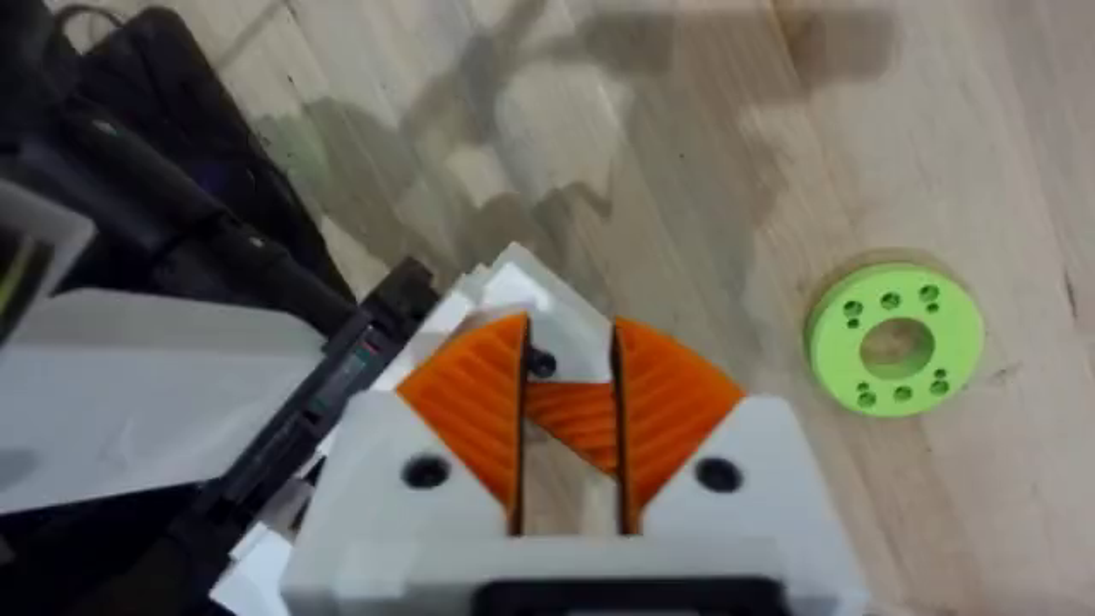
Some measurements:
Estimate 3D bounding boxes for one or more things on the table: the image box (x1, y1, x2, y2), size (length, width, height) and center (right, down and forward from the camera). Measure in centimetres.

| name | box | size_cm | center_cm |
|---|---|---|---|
| green plastic ring | [806, 264, 984, 418] | [8.9, 8.8, 2.1] | [19.2, 1.7, 35.1] |

